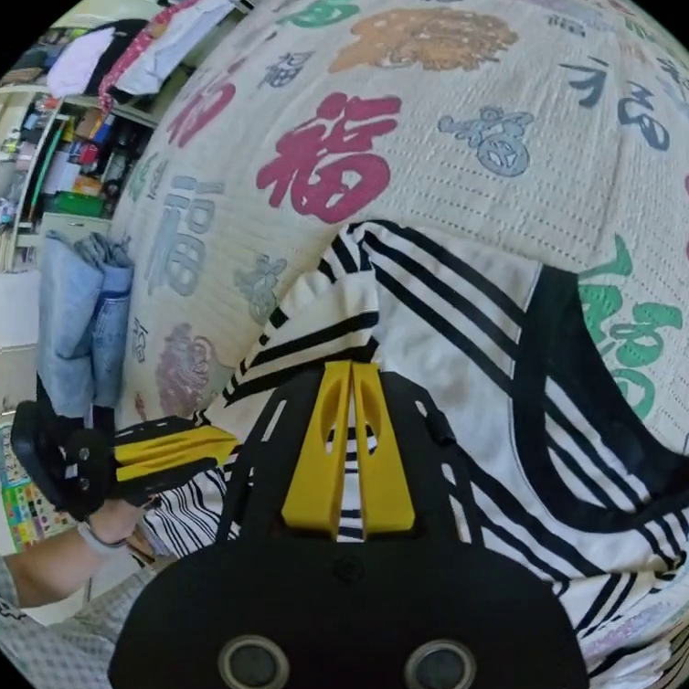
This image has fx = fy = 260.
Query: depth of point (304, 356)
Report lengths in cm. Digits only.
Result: 16.2
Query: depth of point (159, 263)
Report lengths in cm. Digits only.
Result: 25.6
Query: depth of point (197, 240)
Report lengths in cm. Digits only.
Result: 22.0
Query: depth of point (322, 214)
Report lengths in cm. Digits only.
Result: 16.1
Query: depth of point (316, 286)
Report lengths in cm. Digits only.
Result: 16.1
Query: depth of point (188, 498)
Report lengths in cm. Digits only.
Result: 27.3
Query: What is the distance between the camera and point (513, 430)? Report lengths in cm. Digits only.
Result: 11.3
